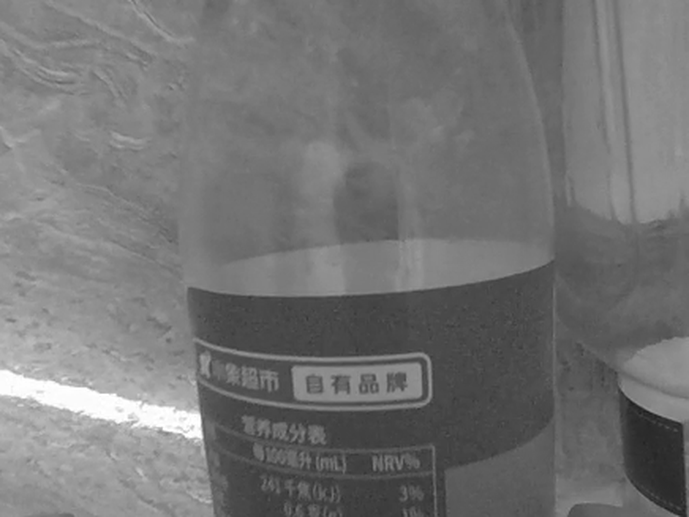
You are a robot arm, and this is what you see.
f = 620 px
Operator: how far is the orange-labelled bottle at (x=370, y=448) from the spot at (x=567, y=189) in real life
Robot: 0.080 m
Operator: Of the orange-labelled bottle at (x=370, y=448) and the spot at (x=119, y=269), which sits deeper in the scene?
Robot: the spot at (x=119, y=269)
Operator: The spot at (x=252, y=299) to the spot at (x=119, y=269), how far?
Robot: 0.062 m
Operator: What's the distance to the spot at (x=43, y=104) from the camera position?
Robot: 0.120 m
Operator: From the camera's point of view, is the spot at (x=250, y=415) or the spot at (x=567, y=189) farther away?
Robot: the spot at (x=567, y=189)
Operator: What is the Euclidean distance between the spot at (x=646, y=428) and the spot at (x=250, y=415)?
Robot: 0.071 m
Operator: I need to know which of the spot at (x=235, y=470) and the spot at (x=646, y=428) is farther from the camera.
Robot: the spot at (x=646, y=428)
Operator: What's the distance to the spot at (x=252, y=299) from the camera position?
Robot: 0.077 m
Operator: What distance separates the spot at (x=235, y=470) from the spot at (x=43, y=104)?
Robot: 0.083 m
